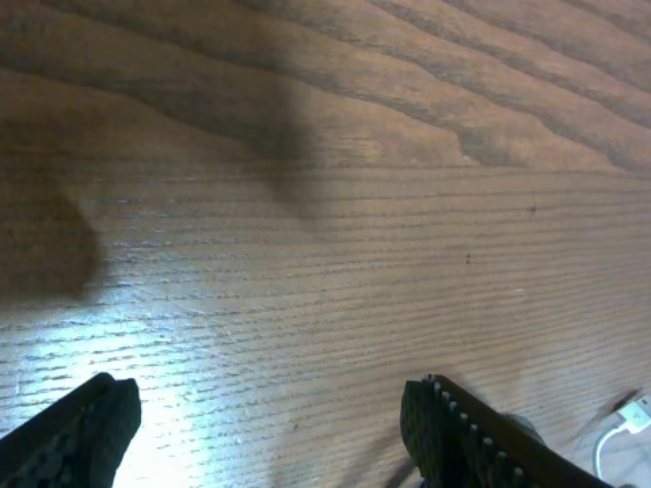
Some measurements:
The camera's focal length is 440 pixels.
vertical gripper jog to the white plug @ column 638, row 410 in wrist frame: 13.8 cm down
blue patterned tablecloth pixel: blue patterned tablecloth not found
